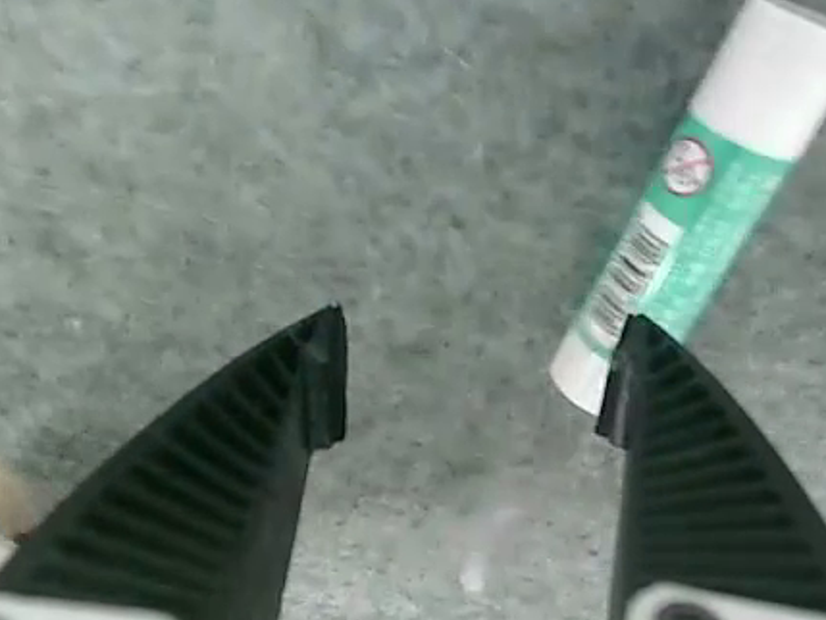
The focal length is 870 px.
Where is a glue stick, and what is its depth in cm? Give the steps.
Pixel: (711, 203)
Opposite edges: (649, 182), (747, 235)
Size in pixels = sqrt((747 - 649)**2 + (235 - 182)**2) = 111 px
True size ~ 1.9 cm
Distance from the camera = focal length * true size / size in pixels = 870 * 1.9 / 111 = 14.9 cm
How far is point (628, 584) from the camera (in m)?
0.082
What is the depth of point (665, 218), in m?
0.158
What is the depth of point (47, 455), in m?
0.202
